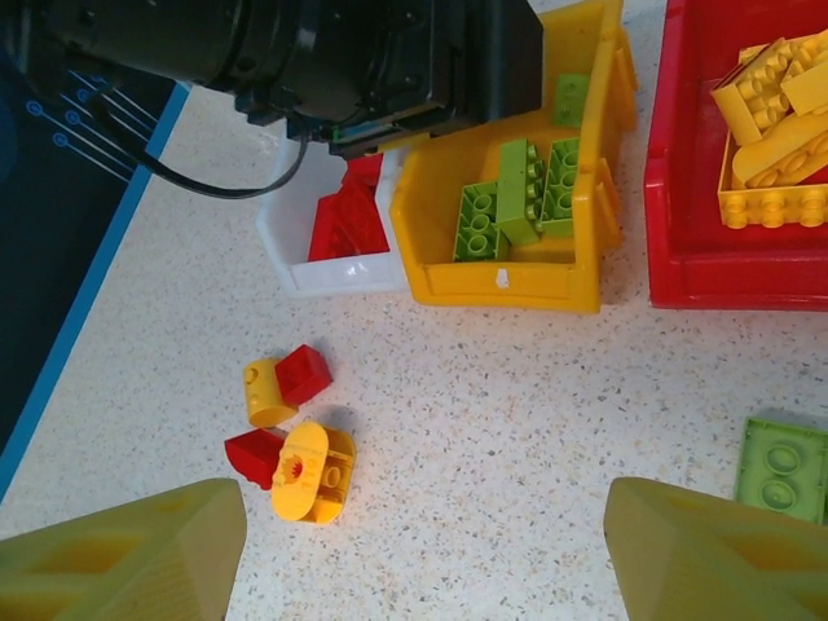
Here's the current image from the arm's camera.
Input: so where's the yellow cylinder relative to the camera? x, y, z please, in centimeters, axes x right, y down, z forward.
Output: (-11.0, 5.6, 37.6)
